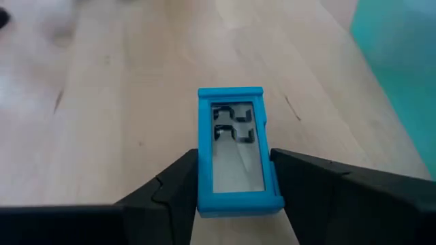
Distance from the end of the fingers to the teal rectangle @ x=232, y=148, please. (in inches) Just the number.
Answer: 0.3
